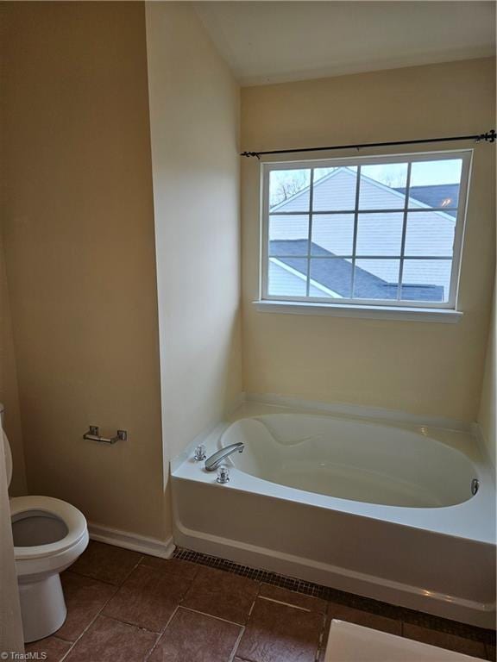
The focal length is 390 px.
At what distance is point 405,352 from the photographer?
2396 millimetres

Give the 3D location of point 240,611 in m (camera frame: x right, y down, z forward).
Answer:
(-0.03, 1.15, 1.61)

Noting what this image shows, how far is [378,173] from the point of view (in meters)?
2.35

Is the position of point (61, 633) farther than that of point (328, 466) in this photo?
No

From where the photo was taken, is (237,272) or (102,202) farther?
(237,272)

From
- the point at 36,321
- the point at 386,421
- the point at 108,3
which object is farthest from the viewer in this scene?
the point at 386,421

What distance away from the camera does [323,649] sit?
4.77 feet

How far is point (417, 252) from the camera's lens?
2346 millimetres

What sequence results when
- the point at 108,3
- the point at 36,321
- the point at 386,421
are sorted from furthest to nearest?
the point at 386,421, the point at 36,321, the point at 108,3

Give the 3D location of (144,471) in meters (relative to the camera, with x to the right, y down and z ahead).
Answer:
(-0.49, 0.66, 1.86)

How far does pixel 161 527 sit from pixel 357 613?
0.93 m

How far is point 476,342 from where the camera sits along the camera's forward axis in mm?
2262

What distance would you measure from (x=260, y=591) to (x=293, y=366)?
1327mm

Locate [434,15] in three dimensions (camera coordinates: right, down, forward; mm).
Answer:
(839, -1423, 1773)

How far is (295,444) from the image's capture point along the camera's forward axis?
2.55 m

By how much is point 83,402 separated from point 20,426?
421 mm

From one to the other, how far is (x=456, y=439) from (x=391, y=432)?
36cm

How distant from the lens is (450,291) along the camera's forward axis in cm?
231

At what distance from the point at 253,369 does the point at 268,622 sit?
1492mm

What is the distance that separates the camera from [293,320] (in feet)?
8.50

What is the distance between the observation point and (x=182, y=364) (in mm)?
1915

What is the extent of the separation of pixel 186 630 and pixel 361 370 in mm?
1650

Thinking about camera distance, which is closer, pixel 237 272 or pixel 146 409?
pixel 146 409
